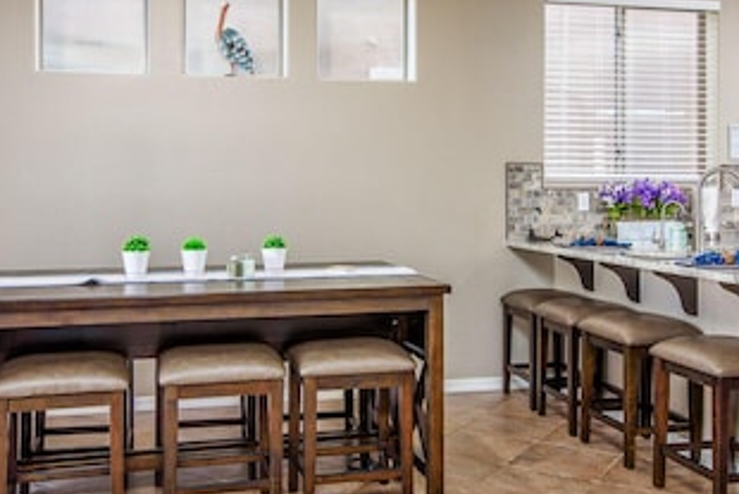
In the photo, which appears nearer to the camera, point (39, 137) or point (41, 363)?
point (41, 363)

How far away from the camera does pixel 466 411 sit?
4.59 meters

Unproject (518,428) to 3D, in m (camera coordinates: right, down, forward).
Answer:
(0.74, 0.89, 4.26)

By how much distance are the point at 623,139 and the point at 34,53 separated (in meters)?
3.40

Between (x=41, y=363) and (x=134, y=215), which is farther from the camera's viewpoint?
(x=134, y=215)

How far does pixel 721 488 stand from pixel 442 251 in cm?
230

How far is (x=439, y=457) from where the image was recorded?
10.3 ft

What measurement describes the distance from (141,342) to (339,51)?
2266 millimetres

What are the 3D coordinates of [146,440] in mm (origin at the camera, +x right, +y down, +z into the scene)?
(-1052, 912, 4150)

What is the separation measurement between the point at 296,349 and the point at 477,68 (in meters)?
2.46

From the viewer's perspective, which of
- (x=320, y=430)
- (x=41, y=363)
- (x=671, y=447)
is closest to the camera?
(x=41, y=363)

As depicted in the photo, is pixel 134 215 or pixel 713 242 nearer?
pixel 713 242

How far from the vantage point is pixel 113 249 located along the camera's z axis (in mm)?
4598

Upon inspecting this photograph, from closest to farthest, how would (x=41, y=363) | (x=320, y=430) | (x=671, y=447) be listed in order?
1. (x=41, y=363)
2. (x=671, y=447)
3. (x=320, y=430)

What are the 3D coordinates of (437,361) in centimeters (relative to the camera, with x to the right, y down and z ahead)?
(24, 41, 309)

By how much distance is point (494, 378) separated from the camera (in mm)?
5078

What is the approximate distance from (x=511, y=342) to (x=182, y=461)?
2.49 metres

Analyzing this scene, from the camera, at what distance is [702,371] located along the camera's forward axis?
298 centimetres

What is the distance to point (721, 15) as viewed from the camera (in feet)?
17.2

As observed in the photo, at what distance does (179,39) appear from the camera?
4.60 metres

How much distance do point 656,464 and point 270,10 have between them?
10.2ft

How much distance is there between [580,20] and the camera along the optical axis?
5157 mm

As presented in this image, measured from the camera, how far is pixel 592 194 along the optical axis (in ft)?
16.9
